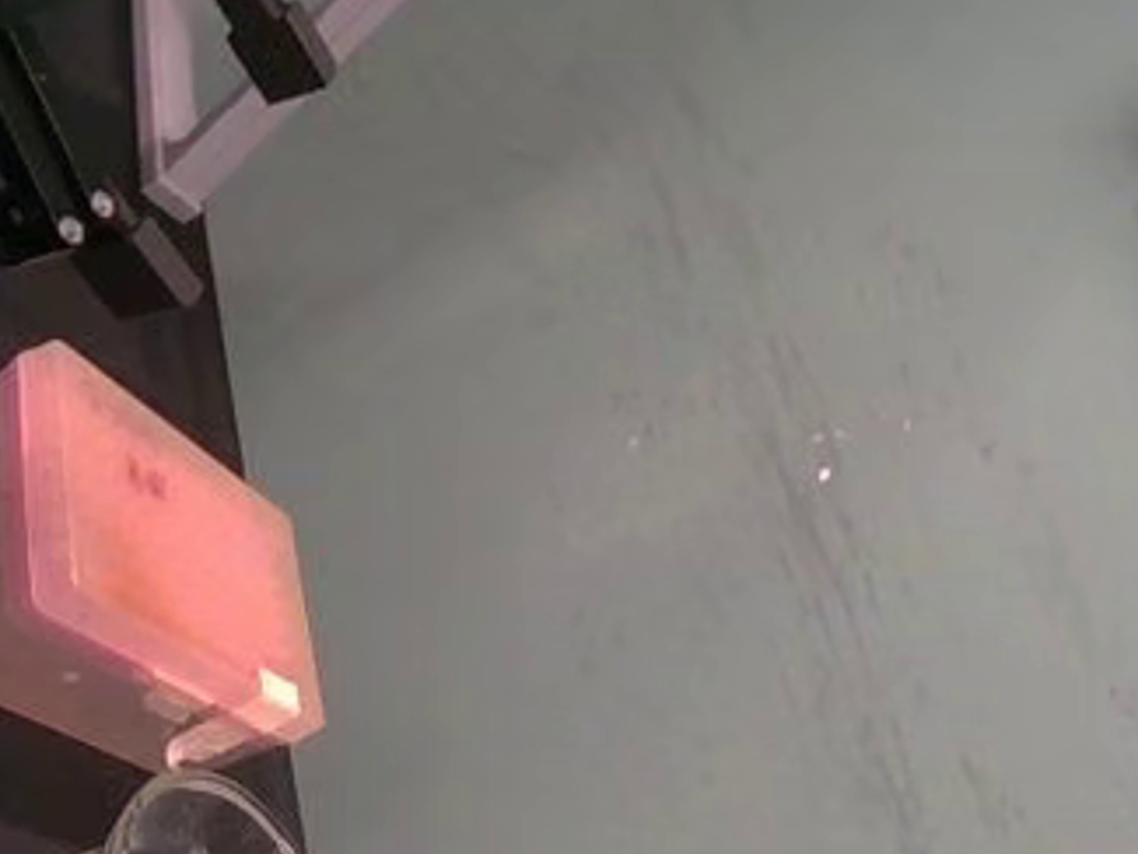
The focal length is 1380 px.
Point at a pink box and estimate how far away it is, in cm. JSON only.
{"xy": [103, 579], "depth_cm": 35.0}
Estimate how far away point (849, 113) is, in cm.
94.1
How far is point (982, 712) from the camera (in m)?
0.770
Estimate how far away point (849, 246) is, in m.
0.905
